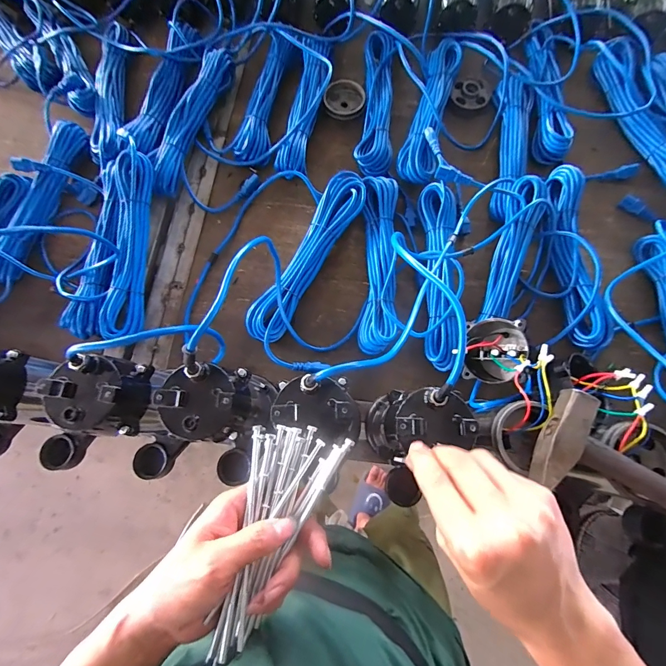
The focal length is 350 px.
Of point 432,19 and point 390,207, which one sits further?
point 432,19

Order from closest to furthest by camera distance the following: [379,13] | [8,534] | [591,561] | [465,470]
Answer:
[465,470]
[591,561]
[379,13]
[8,534]

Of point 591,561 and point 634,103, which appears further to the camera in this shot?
point 634,103

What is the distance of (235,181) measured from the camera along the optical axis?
73.5 cm

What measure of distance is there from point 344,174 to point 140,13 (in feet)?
2.244

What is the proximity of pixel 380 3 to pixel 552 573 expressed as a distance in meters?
1.053

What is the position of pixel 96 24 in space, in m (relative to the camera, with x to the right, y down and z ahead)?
(-0.543, -0.707, 0.808)

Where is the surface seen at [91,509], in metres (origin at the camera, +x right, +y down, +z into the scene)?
(-0.934, 0.682, 1.361)

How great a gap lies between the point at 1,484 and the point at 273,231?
1.566 metres

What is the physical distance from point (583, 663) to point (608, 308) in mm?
540

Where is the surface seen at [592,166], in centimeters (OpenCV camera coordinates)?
(54.7, -35.2, 74.4)

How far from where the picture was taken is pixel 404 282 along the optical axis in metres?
0.697

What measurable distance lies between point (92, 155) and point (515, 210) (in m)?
0.837

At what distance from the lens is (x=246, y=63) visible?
829 millimetres

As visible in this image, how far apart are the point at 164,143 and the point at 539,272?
0.774m

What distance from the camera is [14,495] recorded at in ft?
4.417

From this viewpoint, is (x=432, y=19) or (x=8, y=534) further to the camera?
(x=8, y=534)

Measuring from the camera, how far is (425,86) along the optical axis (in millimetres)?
754

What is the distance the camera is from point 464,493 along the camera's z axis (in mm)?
224

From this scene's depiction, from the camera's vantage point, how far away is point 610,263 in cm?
68.7

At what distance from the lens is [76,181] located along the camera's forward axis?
0.738m

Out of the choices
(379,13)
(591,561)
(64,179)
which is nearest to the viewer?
(591,561)

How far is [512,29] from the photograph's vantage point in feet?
2.588
